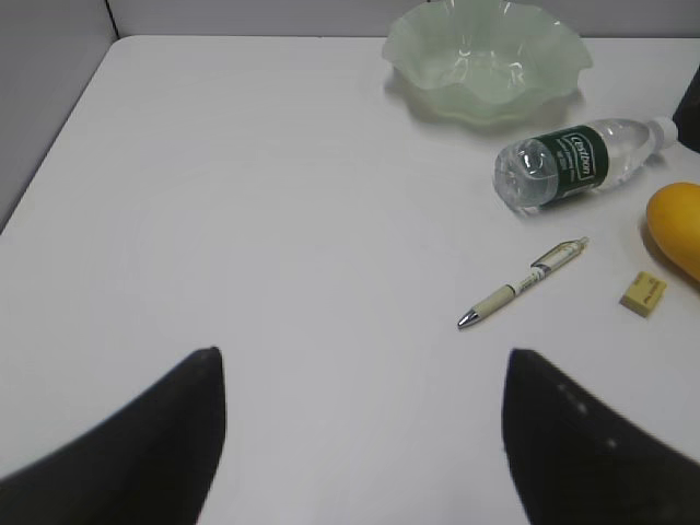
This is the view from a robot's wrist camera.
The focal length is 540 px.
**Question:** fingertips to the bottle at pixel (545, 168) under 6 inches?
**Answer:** No

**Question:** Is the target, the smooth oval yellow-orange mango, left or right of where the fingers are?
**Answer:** Right

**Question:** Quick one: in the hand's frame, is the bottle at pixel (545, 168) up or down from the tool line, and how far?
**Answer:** Down 1.3 inches

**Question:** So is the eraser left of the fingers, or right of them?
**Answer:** Right

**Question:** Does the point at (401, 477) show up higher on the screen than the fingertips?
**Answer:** No

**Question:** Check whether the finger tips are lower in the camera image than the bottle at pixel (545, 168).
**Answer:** Yes

